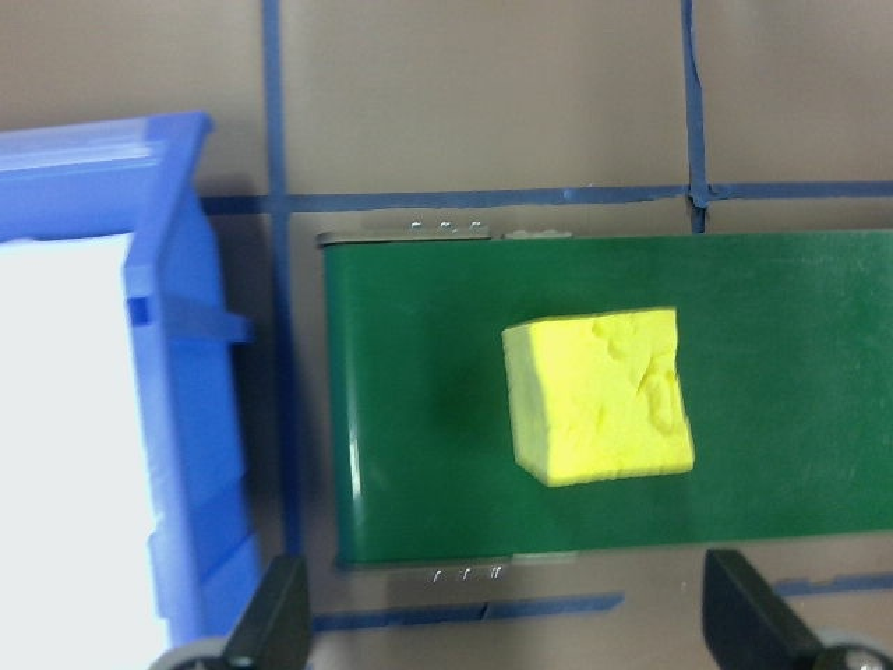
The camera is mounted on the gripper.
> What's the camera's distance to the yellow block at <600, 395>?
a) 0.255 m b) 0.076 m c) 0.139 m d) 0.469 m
a) 0.255 m
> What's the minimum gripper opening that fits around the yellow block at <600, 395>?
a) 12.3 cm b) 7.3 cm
b) 7.3 cm
